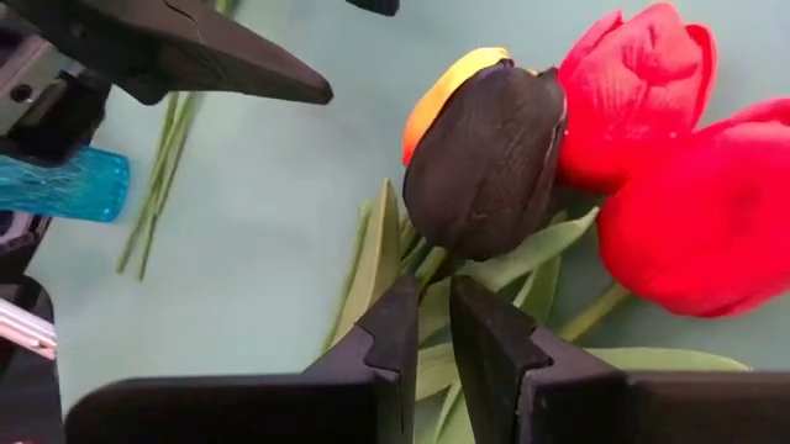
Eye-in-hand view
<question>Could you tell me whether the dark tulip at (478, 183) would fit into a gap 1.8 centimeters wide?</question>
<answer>No</answer>
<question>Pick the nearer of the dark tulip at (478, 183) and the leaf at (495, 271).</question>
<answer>The closer one is the dark tulip.</answer>
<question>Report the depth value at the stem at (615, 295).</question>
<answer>About 10.2 centimeters.</answer>
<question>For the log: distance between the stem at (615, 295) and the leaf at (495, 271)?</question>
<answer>Approximately 3.1 centimeters.</answer>
